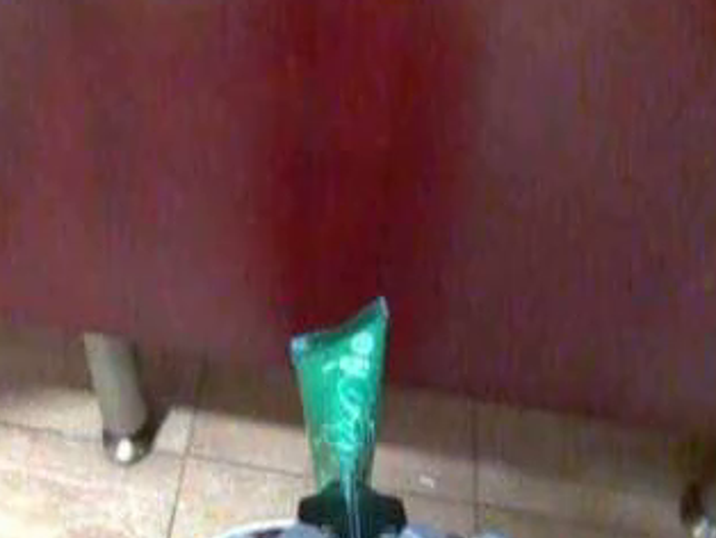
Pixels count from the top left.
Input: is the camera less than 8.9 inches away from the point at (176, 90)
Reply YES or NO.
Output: NO
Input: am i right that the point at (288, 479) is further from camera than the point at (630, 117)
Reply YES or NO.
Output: YES
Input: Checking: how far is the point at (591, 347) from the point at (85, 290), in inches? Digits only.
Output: 14.6
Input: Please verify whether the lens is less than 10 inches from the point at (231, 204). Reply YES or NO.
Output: NO
